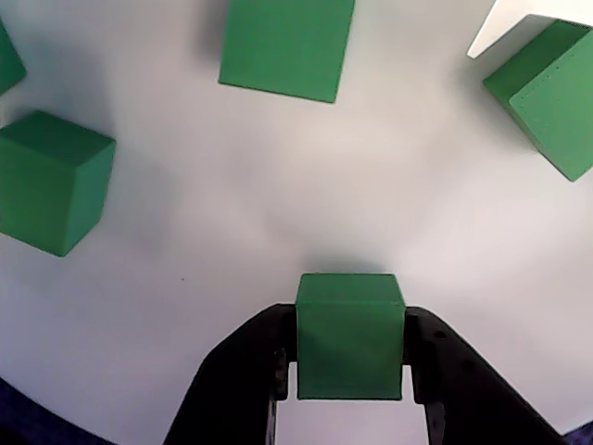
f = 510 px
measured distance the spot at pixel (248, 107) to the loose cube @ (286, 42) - 2 cm.
